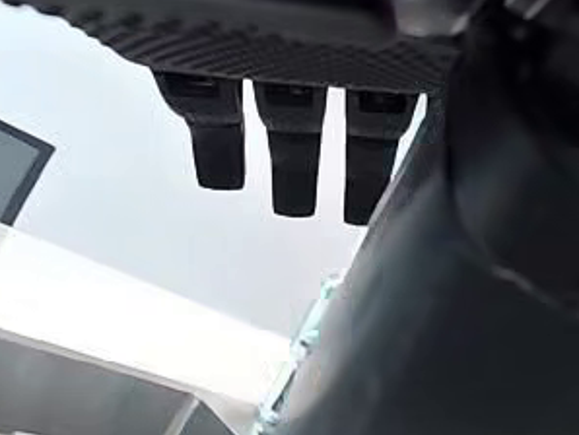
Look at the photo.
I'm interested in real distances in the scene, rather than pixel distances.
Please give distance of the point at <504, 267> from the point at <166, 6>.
4.5cm
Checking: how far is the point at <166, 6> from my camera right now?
6.7cm
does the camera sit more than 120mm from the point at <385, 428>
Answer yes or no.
no
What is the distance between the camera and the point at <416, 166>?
6.2cm
